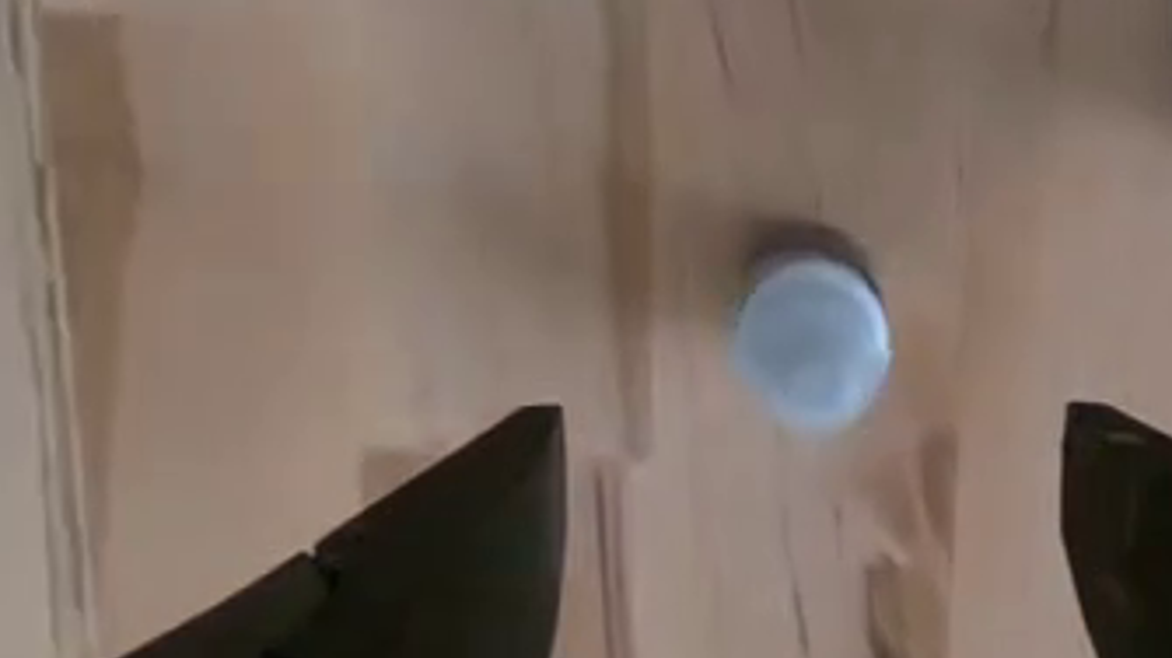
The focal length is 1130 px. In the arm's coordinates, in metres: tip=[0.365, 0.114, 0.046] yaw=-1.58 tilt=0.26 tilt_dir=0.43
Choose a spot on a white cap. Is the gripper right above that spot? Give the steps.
White cap: pixel (813, 341)
Where the gripper would land: (830, 402)
Offset right in the picture: about -0.002 m
Offset up in the picture: about 0.006 m
Picture right, in the arm's axes = (cos(yaw), sin(yaw)) = (cos(-1.58), sin(-1.58)) = (-0.009, -1.000)
Picture up, in the arm's axes = (-sin(yaw), cos(yaw)) = (1.000, -0.009)
Move = offset right * picture right + offset up * picture up = -0.002 * (-0.009, -1.000) + 0.006 * (1.000, -0.009) = (0.006, 0.002) m
Target = tip + move = (0.365, 0.114) + (0.006, 0.002) = (0.371, 0.116) m
Length of the move = sqrt(0.006^2 + 0.002^2) = 0.006 m
Lined up (within 0.02 m)? 0.006 < 0.02, so yes
